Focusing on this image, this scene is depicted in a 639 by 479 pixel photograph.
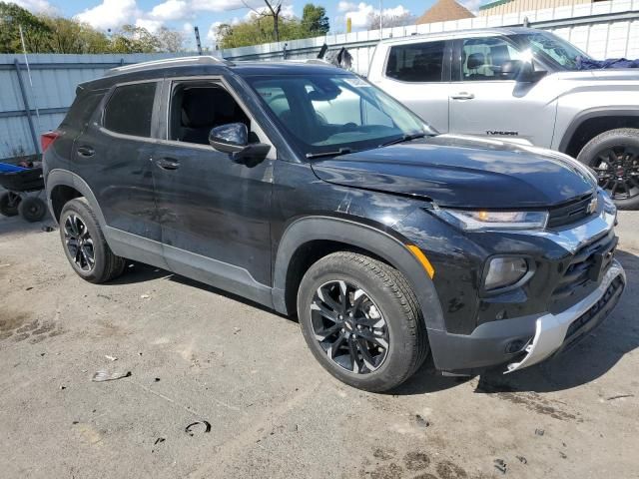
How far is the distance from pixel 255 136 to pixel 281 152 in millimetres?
262

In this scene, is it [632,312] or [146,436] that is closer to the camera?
[146,436]

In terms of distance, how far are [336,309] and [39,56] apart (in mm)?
12826

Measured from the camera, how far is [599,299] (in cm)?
282

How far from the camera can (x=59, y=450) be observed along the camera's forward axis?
8.80ft

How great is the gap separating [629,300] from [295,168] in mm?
2753

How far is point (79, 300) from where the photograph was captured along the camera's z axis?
4.61m

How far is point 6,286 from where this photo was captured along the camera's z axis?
5102 mm

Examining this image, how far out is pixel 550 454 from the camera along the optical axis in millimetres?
2463

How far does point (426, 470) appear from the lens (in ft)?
7.92

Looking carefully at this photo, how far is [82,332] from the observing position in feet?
13.1

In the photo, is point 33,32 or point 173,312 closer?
point 173,312

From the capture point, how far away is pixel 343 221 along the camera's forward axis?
2.78 metres

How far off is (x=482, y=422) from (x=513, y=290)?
763mm

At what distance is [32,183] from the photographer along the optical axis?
7.15 m

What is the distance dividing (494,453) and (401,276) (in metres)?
0.94

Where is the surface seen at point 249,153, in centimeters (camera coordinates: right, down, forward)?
(-42, -52, 314)

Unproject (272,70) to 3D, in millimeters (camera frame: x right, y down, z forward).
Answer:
(-339, -1209, 3740)

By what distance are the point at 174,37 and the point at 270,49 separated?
47.0m

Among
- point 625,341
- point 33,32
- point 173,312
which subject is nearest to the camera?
point 625,341

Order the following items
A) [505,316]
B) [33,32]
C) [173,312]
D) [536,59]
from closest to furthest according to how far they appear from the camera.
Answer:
[505,316]
[173,312]
[536,59]
[33,32]

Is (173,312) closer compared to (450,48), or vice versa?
(173,312)

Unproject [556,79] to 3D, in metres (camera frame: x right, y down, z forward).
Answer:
(2.75, -1.86, 6.07)
